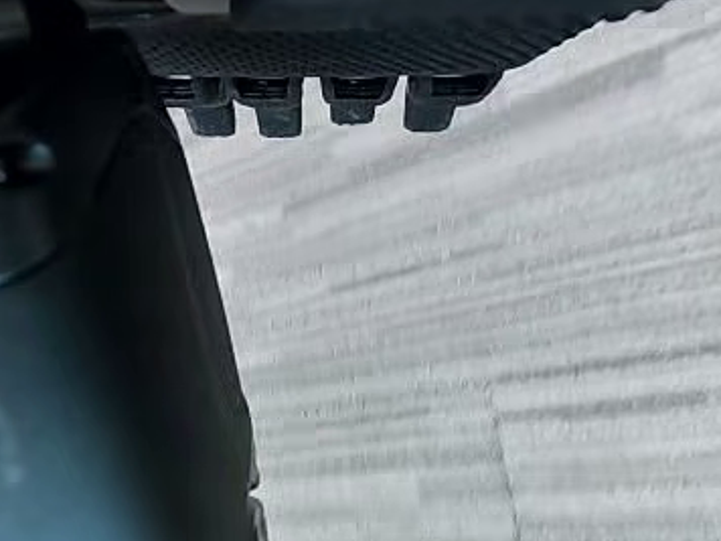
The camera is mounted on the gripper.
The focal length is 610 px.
depth from camera for the point at x=489, y=448
No need to be exact. Tell me briefly. Answer: 55 cm from the camera.
depth of the point at x=171, y=300
No need to be exact. Tell me briefly. Answer: Somewhere near 6 cm.
Is the point at x=353, y=408 less than 30 cm out from the lens? (Y/N) Answer: N
Distance of the point at x=470, y=535 from the lens? No need to be exact. Tell me briefly. Answer: That's 55 cm.
Say how far the point at x=171, y=300 is from the point at x=624, y=446. No need to be exact. Tell me briefly. Answer: About 51 cm, straight-line.
